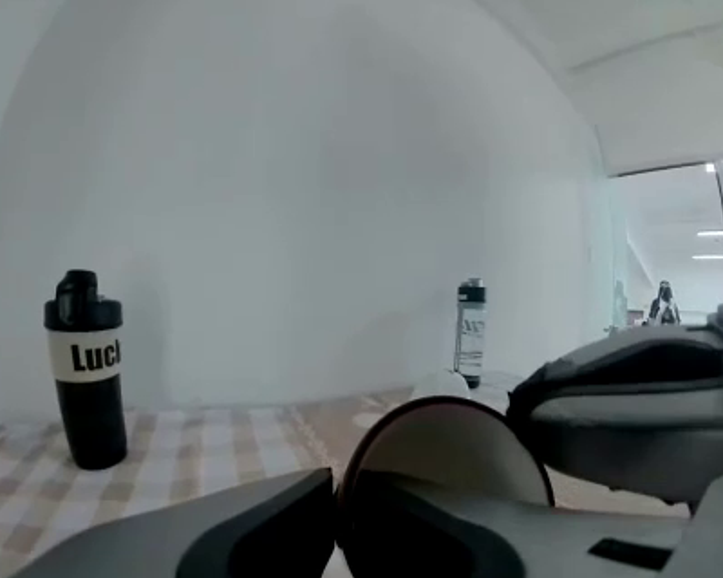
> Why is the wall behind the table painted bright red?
The wall isn't red; it's a plain whitish grey.
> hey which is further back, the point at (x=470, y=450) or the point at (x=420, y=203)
The point at (x=420, y=203).
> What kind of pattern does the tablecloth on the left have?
Beige and white checks
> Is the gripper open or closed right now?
The gripper looks closed or nearly so, with its dark fingertips close together at the rim of a round, cup-like object.
